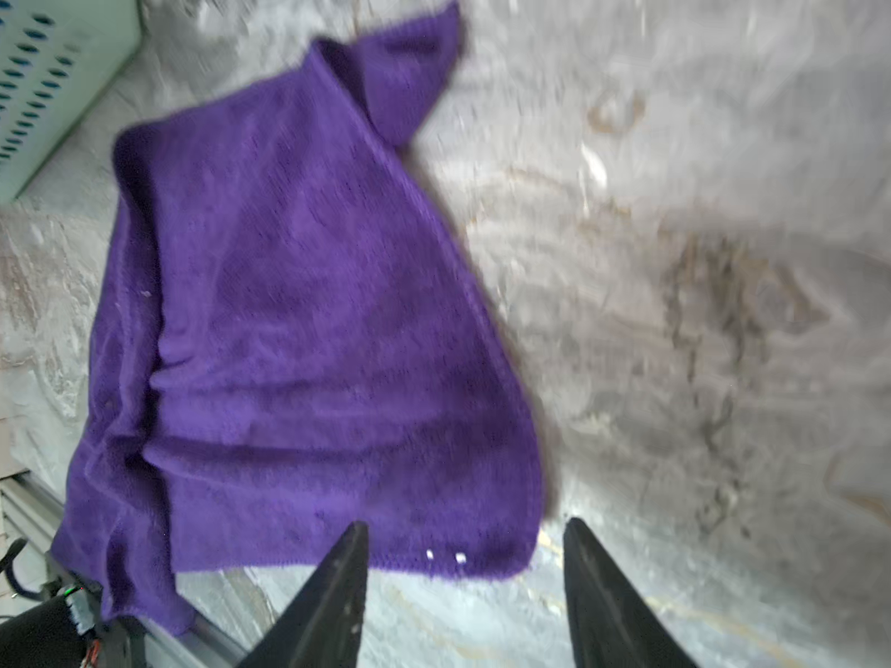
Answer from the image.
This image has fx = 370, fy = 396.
Ignoring sideways offset, the towel at (307,395) is ahead of the fingertips along the tool axis by 67 mm.
Ignoring sideways offset, the teal basket at (39,52) is ahead of the fingertips along the tool axis by 191 mm.
To aim the arm at the teal basket at (39,52), jog it 234 mm left and 123 mm up.
